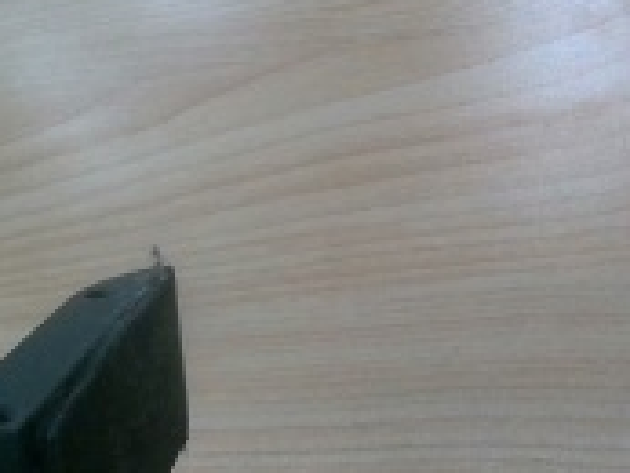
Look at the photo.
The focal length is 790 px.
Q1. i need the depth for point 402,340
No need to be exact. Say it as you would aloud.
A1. fifteen centimetres

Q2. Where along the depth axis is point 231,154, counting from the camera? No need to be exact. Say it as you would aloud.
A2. twenty centimetres

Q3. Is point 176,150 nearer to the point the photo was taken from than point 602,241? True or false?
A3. false

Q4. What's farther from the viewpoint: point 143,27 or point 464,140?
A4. point 143,27

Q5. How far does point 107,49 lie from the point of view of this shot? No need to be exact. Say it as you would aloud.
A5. twenty-five centimetres

